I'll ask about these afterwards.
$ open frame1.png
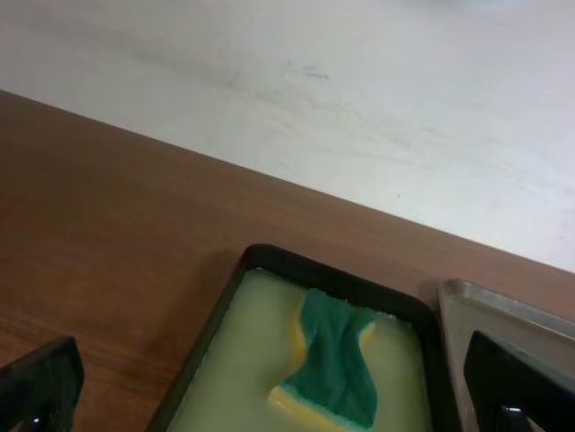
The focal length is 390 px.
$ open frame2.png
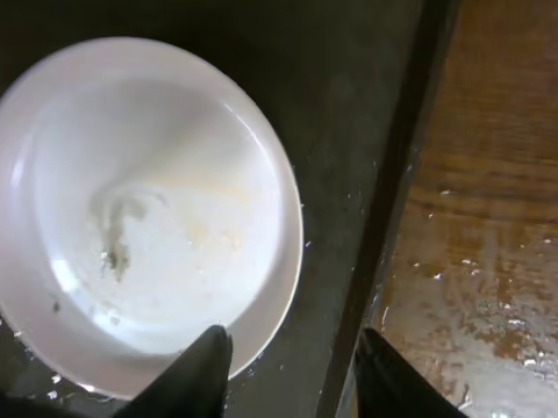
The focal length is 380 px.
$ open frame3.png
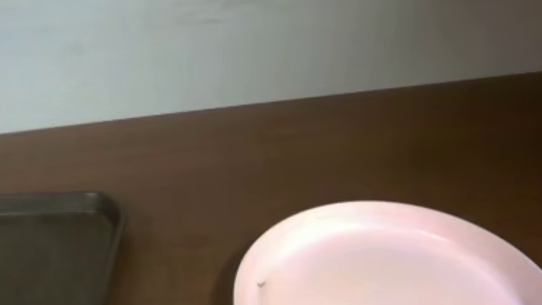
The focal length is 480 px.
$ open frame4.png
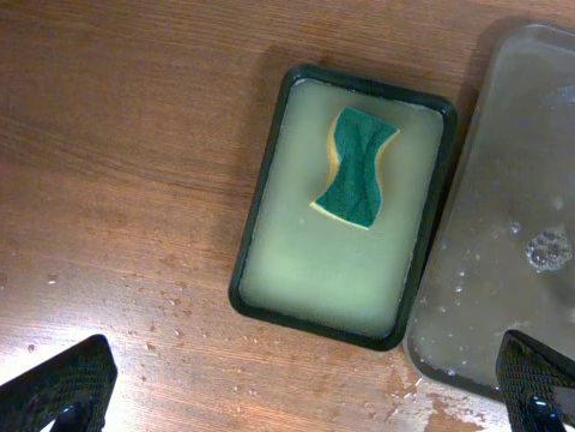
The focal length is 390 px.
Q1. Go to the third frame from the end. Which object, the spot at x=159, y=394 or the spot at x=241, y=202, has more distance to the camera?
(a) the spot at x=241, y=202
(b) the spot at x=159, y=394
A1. (a) the spot at x=241, y=202

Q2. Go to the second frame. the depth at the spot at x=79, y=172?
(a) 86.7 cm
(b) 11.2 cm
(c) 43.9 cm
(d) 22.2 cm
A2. (d) 22.2 cm

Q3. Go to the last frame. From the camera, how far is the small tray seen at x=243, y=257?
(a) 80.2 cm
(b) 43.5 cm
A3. (b) 43.5 cm

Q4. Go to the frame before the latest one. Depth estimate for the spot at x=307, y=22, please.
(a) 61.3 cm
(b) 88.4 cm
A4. (a) 61.3 cm

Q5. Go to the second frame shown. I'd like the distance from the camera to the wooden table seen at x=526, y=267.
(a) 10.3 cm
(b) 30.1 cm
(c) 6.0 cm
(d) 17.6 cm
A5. (d) 17.6 cm

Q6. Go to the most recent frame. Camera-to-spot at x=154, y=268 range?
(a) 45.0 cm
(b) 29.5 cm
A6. (a) 45.0 cm

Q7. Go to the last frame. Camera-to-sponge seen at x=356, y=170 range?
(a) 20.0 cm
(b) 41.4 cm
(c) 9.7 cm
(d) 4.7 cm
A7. (b) 41.4 cm

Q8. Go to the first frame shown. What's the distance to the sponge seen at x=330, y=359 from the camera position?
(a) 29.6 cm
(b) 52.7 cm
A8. (a) 29.6 cm

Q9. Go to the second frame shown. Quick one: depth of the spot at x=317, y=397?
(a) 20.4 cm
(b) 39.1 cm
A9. (a) 20.4 cm

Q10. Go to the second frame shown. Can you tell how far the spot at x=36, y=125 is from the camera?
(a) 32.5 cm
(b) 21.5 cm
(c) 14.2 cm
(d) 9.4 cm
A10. (b) 21.5 cm

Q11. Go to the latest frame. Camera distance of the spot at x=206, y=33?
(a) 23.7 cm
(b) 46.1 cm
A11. (b) 46.1 cm

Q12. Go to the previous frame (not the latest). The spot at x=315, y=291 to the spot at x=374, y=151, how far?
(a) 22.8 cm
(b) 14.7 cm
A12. (a) 22.8 cm

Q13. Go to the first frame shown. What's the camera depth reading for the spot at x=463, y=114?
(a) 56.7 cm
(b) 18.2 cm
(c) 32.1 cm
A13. (a) 56.7 cm

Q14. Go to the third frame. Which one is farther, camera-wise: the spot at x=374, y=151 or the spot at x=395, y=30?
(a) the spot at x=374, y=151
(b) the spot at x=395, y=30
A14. (b) the spot at x=395, y=30

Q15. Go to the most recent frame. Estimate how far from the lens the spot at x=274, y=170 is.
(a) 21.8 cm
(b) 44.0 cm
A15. (b) 44.0 cm

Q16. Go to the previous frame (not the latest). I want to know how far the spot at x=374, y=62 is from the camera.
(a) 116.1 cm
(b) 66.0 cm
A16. (b) 66.0 cm

